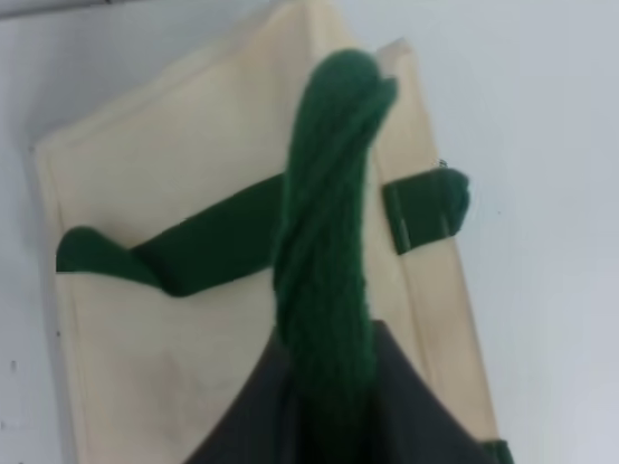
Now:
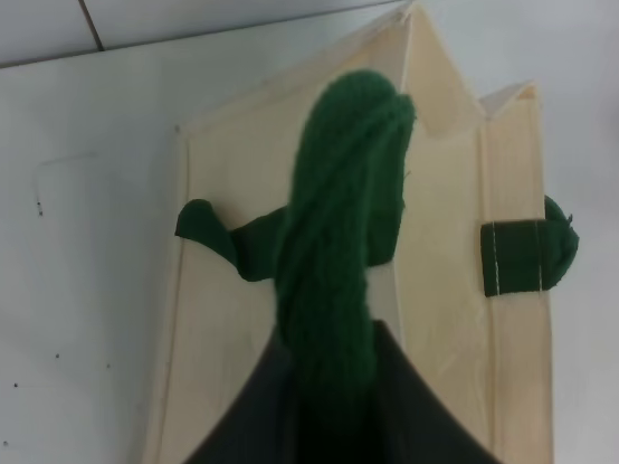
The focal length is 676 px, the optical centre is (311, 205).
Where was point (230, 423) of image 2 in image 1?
on the gripper
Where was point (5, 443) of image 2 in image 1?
out of view
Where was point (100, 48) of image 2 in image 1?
out of view
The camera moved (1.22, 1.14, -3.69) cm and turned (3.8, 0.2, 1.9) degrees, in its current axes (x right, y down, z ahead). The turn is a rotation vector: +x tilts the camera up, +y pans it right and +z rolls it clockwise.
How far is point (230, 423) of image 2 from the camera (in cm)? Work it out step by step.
In image 1: it moves with the camera, so can't triangulate
Depth by eye ≈ 8.8 cm
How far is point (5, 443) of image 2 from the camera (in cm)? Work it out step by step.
In image 1: out of view, so can't triangulate
Depth by eye ≈ 43.7 cm
